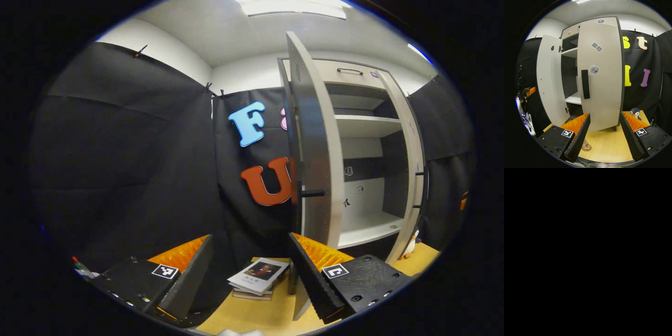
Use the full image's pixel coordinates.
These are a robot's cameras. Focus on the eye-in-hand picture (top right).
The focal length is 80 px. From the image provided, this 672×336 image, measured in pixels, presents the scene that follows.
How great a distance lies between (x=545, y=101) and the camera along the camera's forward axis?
1.672ft

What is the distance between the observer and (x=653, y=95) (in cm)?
89.9

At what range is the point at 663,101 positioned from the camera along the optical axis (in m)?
0.771

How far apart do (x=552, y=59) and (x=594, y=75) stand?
0.422 metres

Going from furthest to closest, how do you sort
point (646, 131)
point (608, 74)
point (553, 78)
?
point (553, 78)
point (608, 74)
point (646, 131)

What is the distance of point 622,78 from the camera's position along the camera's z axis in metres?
0.400

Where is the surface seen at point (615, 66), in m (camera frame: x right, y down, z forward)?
(0.146, -0.117, 0.395)

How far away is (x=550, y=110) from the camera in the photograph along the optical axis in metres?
0.546

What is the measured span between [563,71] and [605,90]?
48.4 centimetres

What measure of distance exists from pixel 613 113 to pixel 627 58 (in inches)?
33.93

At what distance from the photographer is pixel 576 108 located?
3.075ft

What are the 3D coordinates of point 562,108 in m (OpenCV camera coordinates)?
(-0.260, 0.262, 0.684)

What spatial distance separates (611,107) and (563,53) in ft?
2.099

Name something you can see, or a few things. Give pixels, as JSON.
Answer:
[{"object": "coaster", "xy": [587, 148]}]

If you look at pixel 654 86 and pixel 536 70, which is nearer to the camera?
pixel 536 70

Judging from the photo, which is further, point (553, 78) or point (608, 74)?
point (553, 78)

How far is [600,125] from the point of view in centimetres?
45.7

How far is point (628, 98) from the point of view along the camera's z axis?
3.306ft
